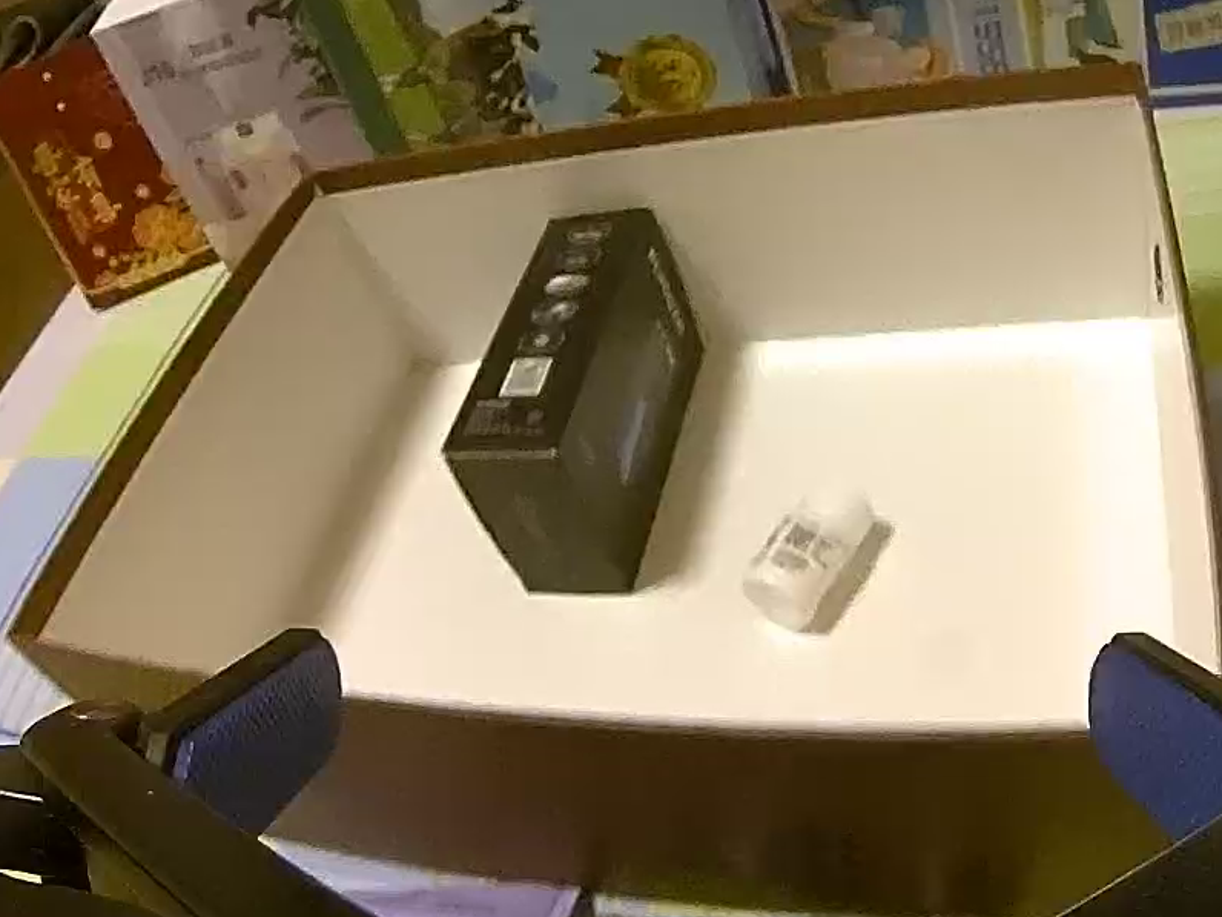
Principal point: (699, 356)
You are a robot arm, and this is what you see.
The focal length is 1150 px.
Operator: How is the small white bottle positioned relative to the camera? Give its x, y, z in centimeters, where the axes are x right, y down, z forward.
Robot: (3.3, 5.8, 37.8)
